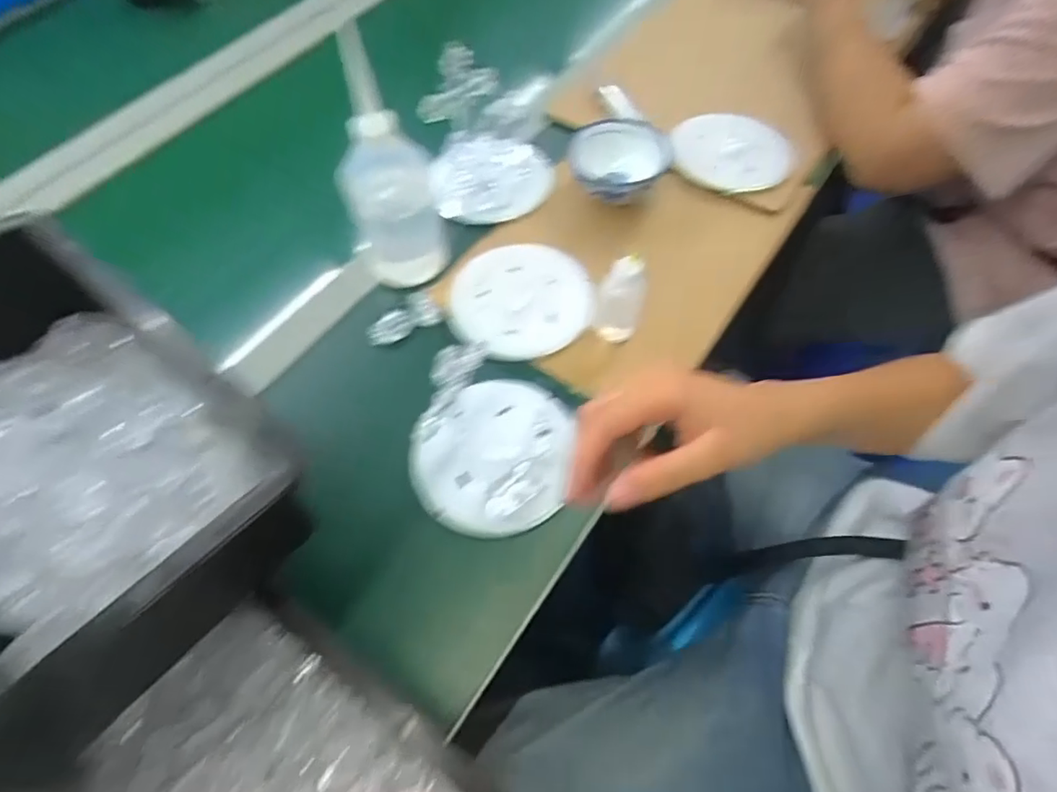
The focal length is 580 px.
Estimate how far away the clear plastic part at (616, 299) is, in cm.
48.9
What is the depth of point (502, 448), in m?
0.456
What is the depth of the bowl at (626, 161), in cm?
60.0
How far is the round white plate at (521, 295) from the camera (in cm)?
54.3
